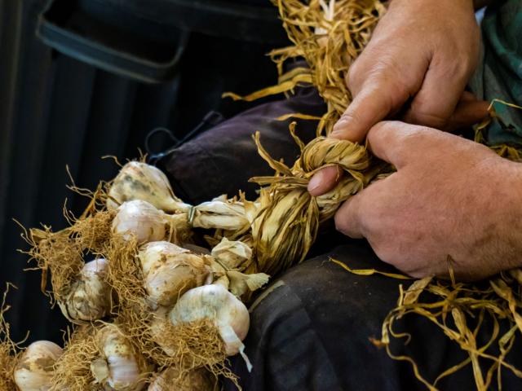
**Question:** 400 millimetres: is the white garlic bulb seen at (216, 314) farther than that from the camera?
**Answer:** yes

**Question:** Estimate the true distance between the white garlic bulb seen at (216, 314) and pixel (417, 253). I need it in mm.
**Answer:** approximately 180 millimetres

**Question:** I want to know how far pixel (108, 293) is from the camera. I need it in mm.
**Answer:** approximately 897 millimetres

